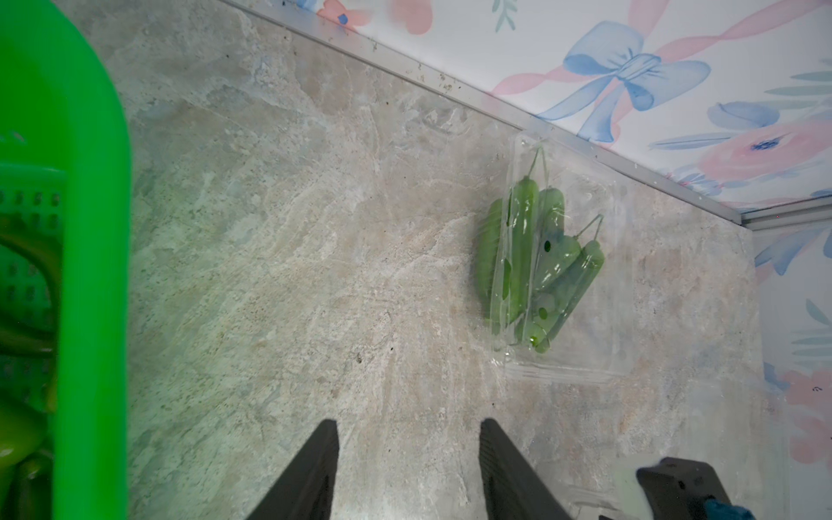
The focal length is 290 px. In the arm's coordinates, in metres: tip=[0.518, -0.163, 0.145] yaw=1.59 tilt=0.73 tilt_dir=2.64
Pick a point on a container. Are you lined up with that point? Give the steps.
Container: at (65, 145)
Going straight down, the gripper lands at: (339, 366)
Gap right in the image ≈ -0.107 m
Gap up in the image ≈ 0.086 m
Image right, in the arm's axes = (cos(yaw), sin(yaw)) = (cos(1.59), sin(1.59)) = (-0.019, 1.000)
Image up, in the arm's axes = (-sin(yaw), cos(yaw)) = (-1.000, -0.019)
Move = gap right * image right + gap up * image up = -0.107 * (-0.019, 1.000) + 0.086 * (-1.000, -0.019) = (-0.084, -0.109) m
Goal = tip + move = (0.518, -0.163) + (-0.084, -0.109) = (0.434, -0.272) m
Length of the move = sqrt((-0.084)^2 + (-0.109)^2) = 0.138 m
Lined up (within 0.02 m)? 0.138 >= 0.02, so no
